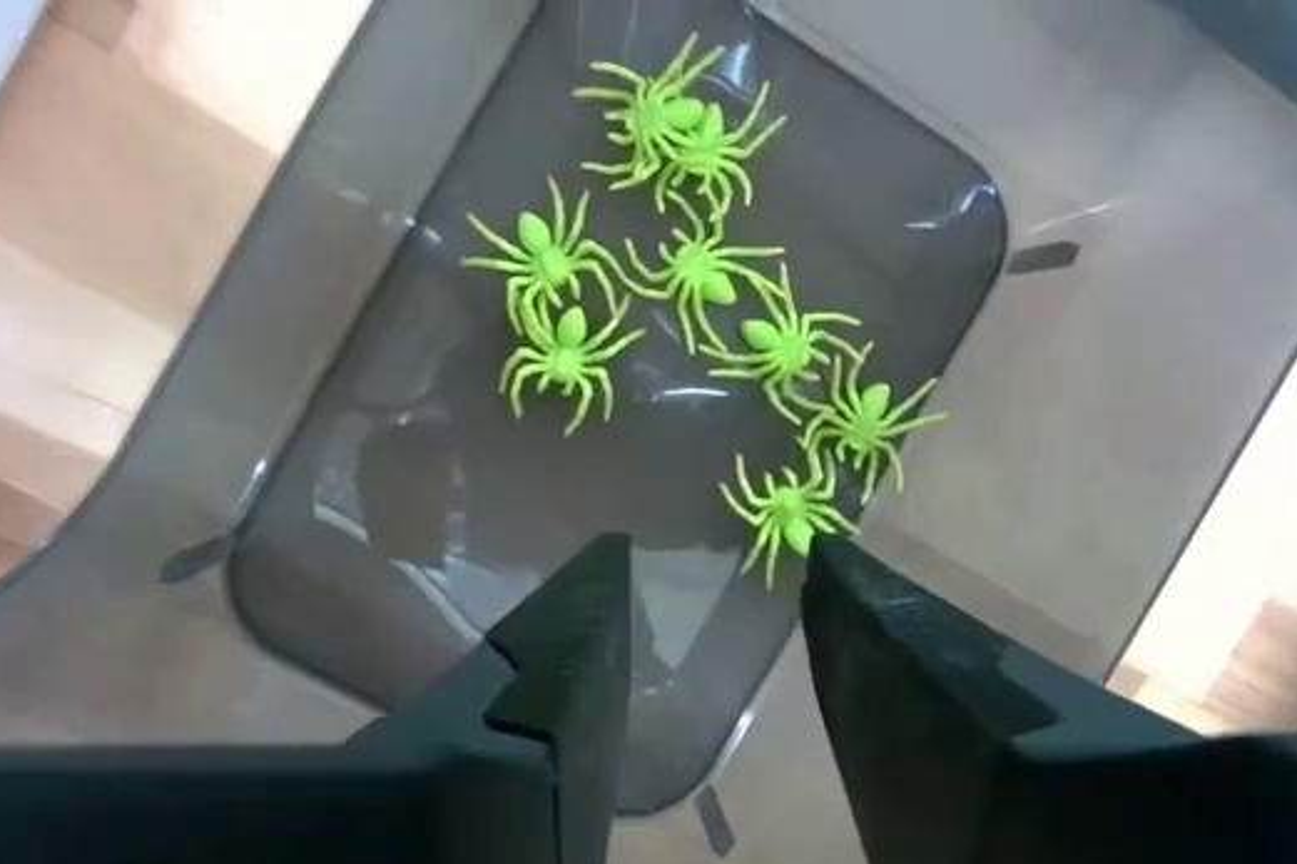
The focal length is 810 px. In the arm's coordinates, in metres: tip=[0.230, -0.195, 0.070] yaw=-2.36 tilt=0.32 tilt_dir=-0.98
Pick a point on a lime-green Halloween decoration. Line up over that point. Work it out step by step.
Lime-green Halloween decoration: pixel (790, 511)
Where the gripper would land: (687, 513)
Gap right in the image ≈ 0.023 m
Gap up in the image ≈ 0.001 m
Image right, in the arm's axes = (cos(yaw), sin(yaw)) = (cos(-2.36), sin(-2.36)) = (-0.710, -0.704)
Image up, in the arm's axes = (-sin(yaw), cos(yaw)) = (0.704, -0.710)
Move = gap right × image right + gap up × image up = 0.023 × (-0.710, -0.704) + 0.001 × (0.704, -0.710) = (-0.016, -0.017) m
Target = tip + move = (0.230, -0.195) + (-0.016, -0.017) = (0.214, -0.212) m
Length of the move = √((-0.016)² + (-0.017)²) = 0.023 m
Lined up before the move (within 0.02 m)? 0.023 ≥ 0.02, so no
